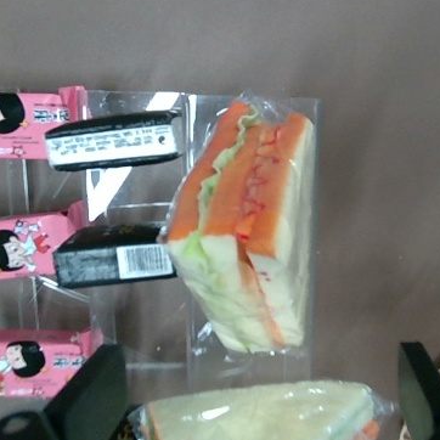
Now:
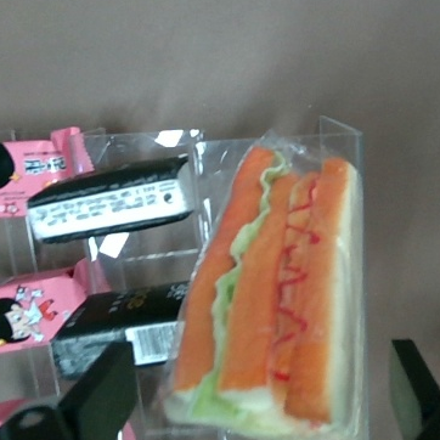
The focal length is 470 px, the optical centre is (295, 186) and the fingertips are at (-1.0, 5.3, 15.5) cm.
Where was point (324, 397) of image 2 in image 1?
[272, 241]
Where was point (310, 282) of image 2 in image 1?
[270, 184]
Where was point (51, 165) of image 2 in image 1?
[57, 116]
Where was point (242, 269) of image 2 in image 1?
[221, 176]
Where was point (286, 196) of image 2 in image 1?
[257, 136]
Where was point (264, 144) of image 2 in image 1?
[242, 99]
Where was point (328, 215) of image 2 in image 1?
[288, 147]
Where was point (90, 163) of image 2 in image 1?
[90, 118]
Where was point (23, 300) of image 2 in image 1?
[21, 233]
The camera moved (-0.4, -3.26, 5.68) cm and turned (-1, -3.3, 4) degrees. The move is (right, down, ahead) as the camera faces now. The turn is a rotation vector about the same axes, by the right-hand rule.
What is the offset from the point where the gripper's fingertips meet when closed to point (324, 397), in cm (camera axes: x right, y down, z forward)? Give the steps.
Match in image 1: (272, 241)
Lens distortion: small
Corrected for the turn = (272, 241) rotated by (1, 3.3, -4) degrees = (303, 233)
Shift in y = 233 - 397 = -164 px
Pixels from centre = 233 - 186 = 47 px
Depth = (focal length * move down - pixels from centre * move ahead) / shift = (470 * (-3.26) - 47 * 5.68) / (-164) = (-1532.2 - 266.96) / (-164) = -1799.16 / (-164) = 11.0 cm
Right of the camera = (x - centre x) * depth / focal length = (324 - 295) * 11.0 / 470 = 0.7 cm
Down from the camera = (y - centre y) * depth / focal length = (397 - 186) * 11.0 / 470 = 4.9 cm
Offset = (right, down, depth) - fingertips = (0.7, 4.9, 11.0) - (-1.0, 5.3, 15.5) = (1.7, -0.4, -4.5) cm
Would closing now pinch that exact spot? maybe
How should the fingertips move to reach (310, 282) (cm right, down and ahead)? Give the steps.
Match in image 1: (270, 184)
Lens distortion: small
Corrected for the turn = (270, 184) rotated by (1, 3.3, -4) degrees = (297, 177)
Shift in y = 177 - 282 = -105 px
Pixels from centre = 177 - 186 = -9 px
Depth = (focal length * move down - pixels from centre * move ahead) / shift = (470 * (-3.26) - (-9) * 5.68) / (-105) = (-1532.2 - (-51.12)) / (-105) = -1481.08 / (-105) = 14.1 cm
Right of the camera = (x - centre x) * depth / focal length = (310 - 295) * 14.1 / 470 = 0.5 cm
Down from the camera = (y - centre y) * depth / focal length = (282 - 186) * 14.1 / 470 = 2.9 cm
Offset = (right, down, depth) - fingertips = (0.5, 2.9, 14.1) - (-1.0, 5.3, 15.5) = (1.5, -2.4, -1.4) cm
Would closing now pinch that exact spot? no
